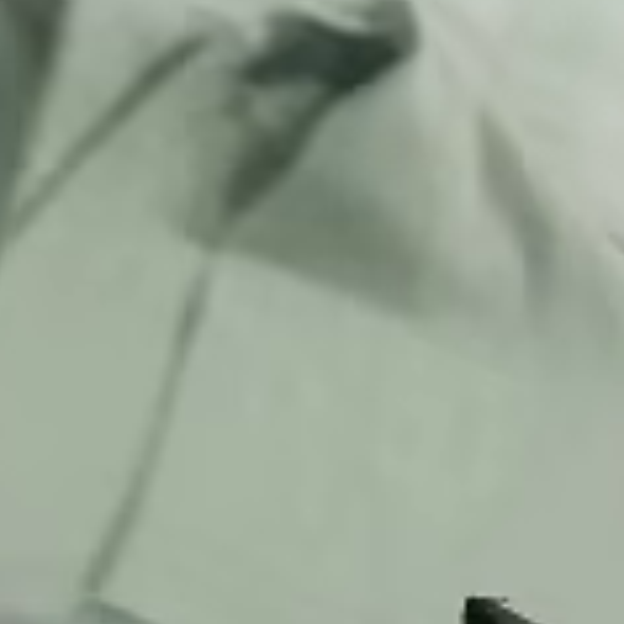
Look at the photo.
Operator: Range to pixel (610, 293)? No need to be exact.
Robot: 42 centimetres.
Operator: Range to pixel (44, 13)? No need to be exact.
Robot: 31 centimetres.
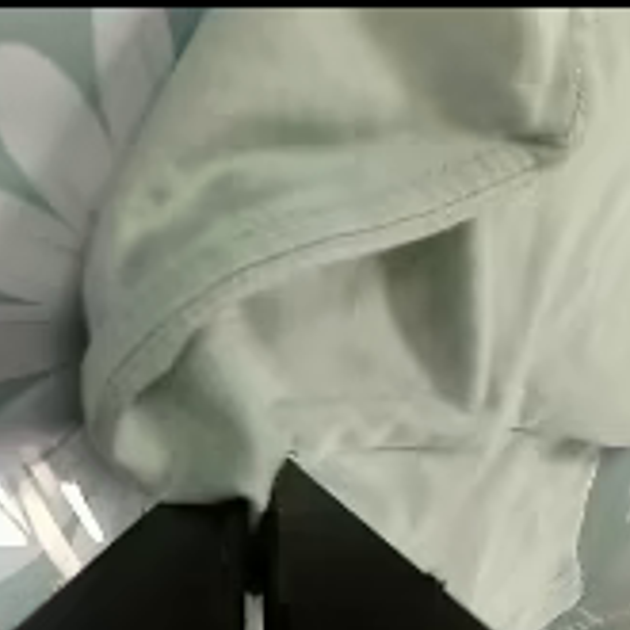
Operator: Range to pixel (223, 97)? No need to be exact.
Robot: 15 centimetres.
Operator: Range to pixel (127, 223)? No need to be exact.
Robot: 14 centimetres.
